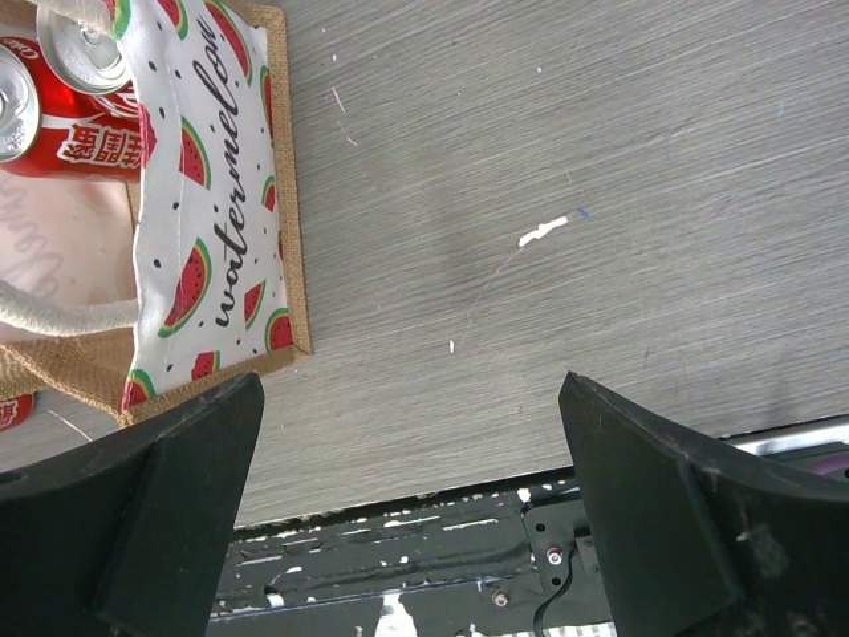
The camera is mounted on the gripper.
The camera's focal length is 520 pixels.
**Question:** What is the remaining forward travel for the fingers to reach the canvas bag at (86,368) in mm? A rough figure will do. Write numbers in words.
**Answer:** Fifty-three millimetres

**Question:** What direction, left or right, puts the gripper in line with the canvas bag at (86,368)?
**Answer:** Left

